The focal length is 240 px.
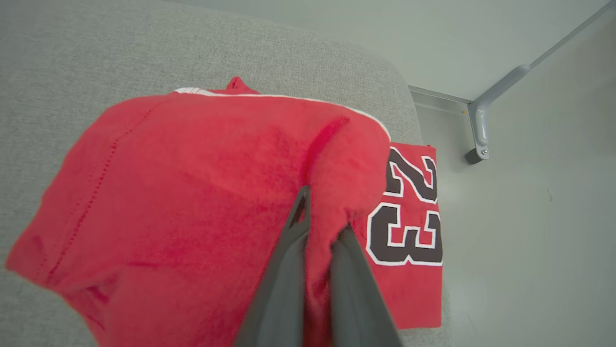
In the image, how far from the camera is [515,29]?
1.727 feet

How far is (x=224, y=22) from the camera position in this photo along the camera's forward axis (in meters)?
0.269

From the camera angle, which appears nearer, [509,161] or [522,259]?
[522,259]

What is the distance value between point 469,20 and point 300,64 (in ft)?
1.669

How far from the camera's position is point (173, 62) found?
8.67 inches

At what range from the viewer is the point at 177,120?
5.30 inches

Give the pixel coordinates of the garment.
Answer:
(192,192)

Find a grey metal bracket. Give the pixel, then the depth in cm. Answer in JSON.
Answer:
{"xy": [480, 122], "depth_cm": 77.2}

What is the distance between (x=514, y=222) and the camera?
0.715 m

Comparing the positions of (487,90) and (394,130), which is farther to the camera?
(487,90)

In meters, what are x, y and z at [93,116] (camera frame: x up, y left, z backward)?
(0.044, 0.169, -0.180)

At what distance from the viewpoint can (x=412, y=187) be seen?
18.5cm

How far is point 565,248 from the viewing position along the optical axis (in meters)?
0.663

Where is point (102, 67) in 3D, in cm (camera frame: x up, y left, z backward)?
(9.4, 18.1, -20.1)

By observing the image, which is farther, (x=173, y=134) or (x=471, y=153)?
(x=471, y=153)

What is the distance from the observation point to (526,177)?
0.772m

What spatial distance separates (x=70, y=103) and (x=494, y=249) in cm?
91.6

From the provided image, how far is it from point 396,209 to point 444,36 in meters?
0.592

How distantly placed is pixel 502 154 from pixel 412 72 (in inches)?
18.70
